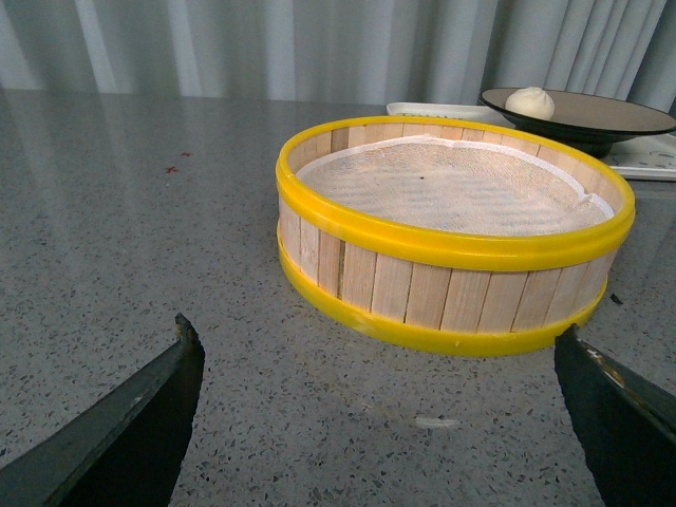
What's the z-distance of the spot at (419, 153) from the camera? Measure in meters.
The z-distance from the camera to the spot at (419, 153) is 0.366 meters.
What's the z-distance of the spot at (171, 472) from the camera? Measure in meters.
The z-distance from the camera to the spot at (171, 472) is 0.084 meters.
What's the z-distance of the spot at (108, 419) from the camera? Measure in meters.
The z-distance from the camera to the spot at (108, 419) is 0.069 meters.
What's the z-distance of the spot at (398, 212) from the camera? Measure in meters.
The z-distance from the camera to the spot at (398, 212) is 0.285 meters.
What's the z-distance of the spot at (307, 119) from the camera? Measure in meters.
The z-distance from the camera to the spot at (307, 119) is 0.626 meters.
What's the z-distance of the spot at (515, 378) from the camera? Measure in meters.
The z-distance from the camera to the spot at (515, 378) is 0.202 meters.
